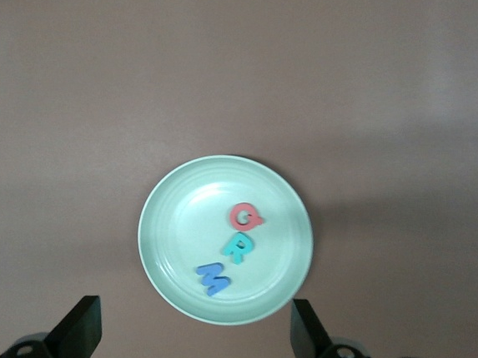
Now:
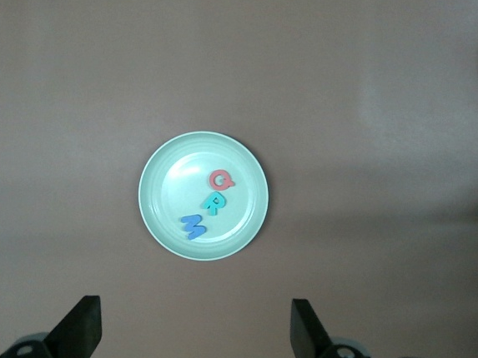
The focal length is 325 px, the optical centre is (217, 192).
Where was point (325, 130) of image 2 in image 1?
[385, 140]
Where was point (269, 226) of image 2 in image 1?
[314, 273]
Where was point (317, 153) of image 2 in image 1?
[375, 173]
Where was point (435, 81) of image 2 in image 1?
out of view
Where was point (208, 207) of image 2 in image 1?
[230, 253]
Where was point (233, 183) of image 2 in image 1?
[263, 220]
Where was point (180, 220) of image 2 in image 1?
[195, 271]
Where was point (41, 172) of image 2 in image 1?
[18, 218]
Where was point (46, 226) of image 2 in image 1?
[30, 284]
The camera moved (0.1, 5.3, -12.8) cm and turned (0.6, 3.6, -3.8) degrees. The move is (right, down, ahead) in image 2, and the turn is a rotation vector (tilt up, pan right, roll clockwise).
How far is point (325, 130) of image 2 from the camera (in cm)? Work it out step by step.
Same point in image 1: (385, 140)
Lens distortion: small
With the camera's turn undone = (385, 140) rotated by (-0.6, -3.6, 3.8) degrees = (363, 155)
Parallax in x = 363 − 325 = 38 px
Pixels from centre = 363 − 217 = 146 px
Depth = (focal length × move right − pixels from centre × move ahead) / parallax = (325 × 0.1 − 146 × (-12.8)) / 38 = (32.5 − (-1868.8)) / 38 = 1901.3 / 38 = 50.0 cm
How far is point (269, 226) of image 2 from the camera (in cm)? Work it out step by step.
Same point in image 1: (314, 273)
Lens distortion: small
With the camera's turn undone = (314, 273) rotated by (-0.6, -3.6, 3.8) degrees = (287, 281)
Parallax in y = 281 − 226 = 55 px
Pixels from centre = 281 − 192 = 89 px
Depth = (focal length × move down − pixels from centre × move ahead) / parallax = (325 × 5.3 − 89 × (-12.8)) / 55 = (1722.5 − (-1139.2)) / 55 = 2861.7 / 55 = 52.0 cm
